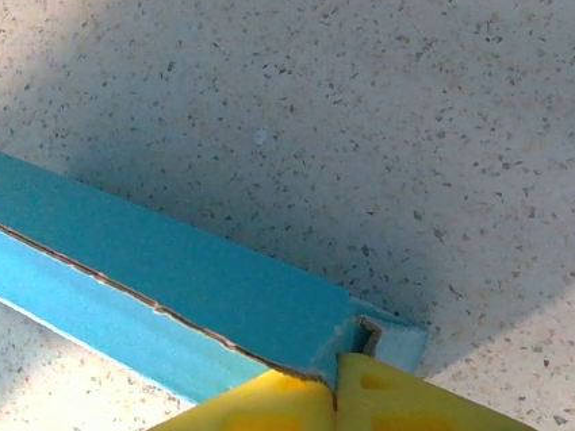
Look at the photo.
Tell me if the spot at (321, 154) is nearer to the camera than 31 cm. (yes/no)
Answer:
Yes
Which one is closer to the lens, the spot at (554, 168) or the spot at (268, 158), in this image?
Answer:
The spot at (554, 168)
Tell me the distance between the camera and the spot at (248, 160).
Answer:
Approx. 24.9 cm
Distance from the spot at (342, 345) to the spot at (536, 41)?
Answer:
Approx. 16.9 cm
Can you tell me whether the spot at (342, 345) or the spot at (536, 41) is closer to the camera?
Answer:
The spot at (342, 345)
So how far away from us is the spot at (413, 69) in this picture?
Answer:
Approx. 22.1 cm
